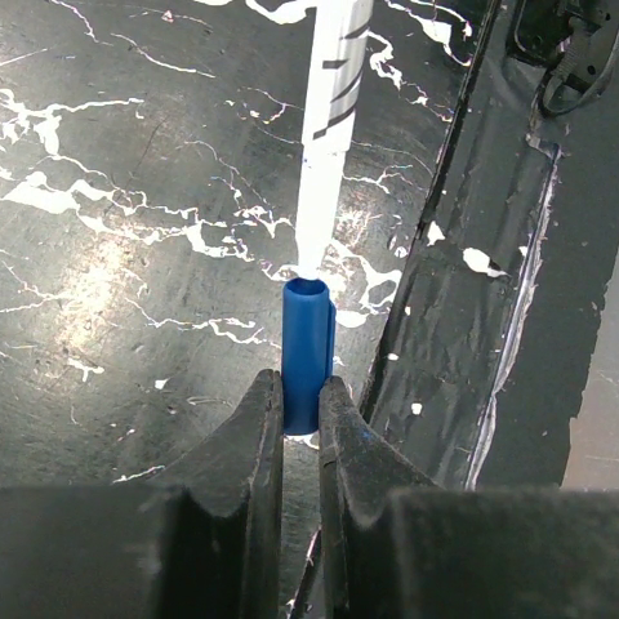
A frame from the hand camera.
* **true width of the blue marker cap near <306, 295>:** 1.2 cm
